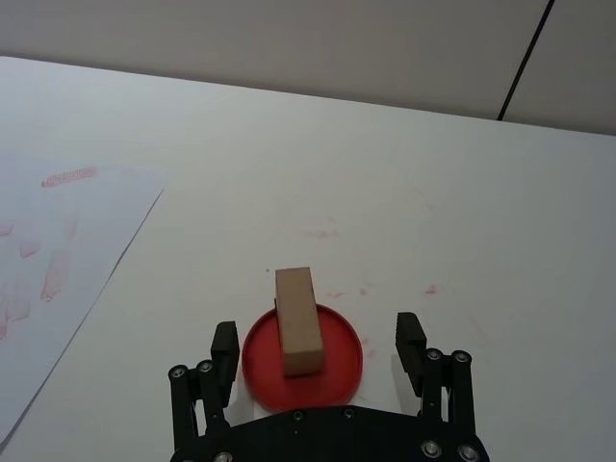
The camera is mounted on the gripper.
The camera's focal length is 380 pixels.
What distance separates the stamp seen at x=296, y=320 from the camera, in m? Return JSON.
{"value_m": 0.185}

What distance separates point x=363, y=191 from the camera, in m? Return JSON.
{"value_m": 0.305}

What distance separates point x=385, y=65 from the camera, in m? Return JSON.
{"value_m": 0.371}

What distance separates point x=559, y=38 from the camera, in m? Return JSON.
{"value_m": 0.328}

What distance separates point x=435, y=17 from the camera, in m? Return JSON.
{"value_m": 0.333}

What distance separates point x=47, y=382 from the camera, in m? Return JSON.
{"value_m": 0.201}

